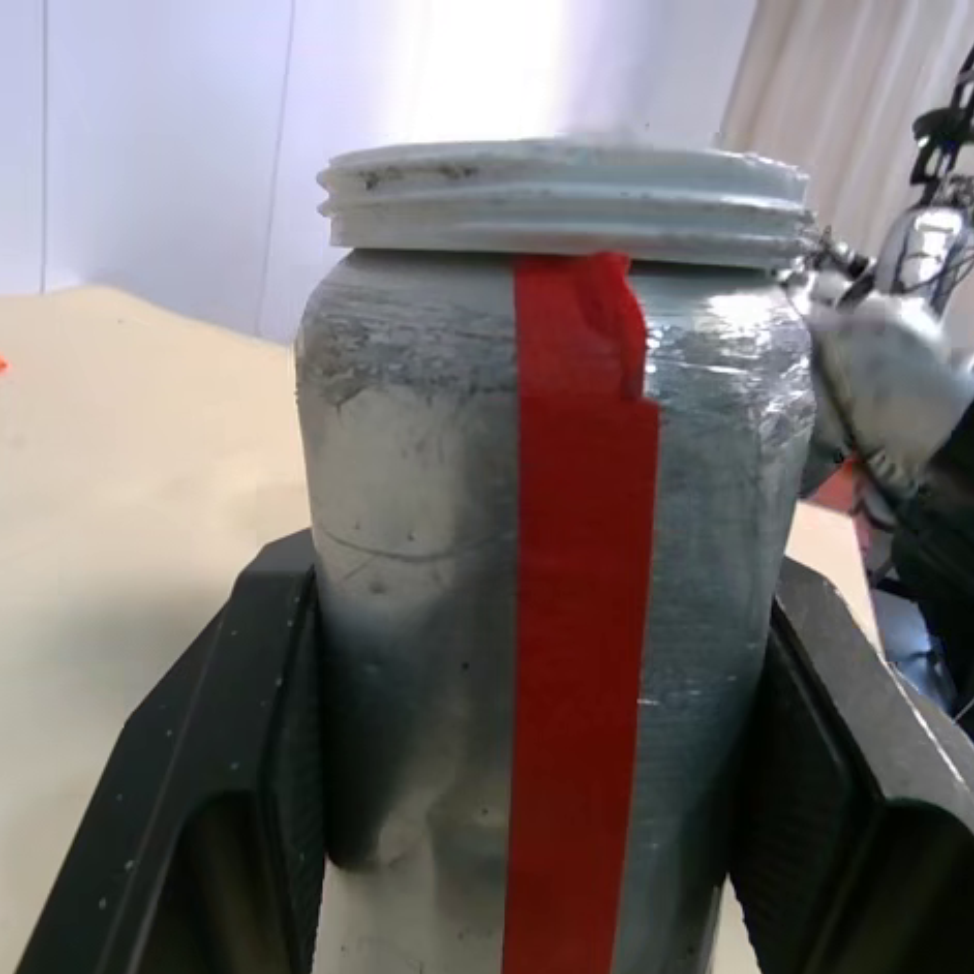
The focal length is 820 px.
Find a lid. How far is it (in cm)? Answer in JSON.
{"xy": [549, 195], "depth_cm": 6.0}
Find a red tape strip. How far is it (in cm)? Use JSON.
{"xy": [586, 414], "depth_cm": 5.8}
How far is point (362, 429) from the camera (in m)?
0.065
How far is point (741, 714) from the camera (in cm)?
6.9
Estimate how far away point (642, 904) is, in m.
0.070
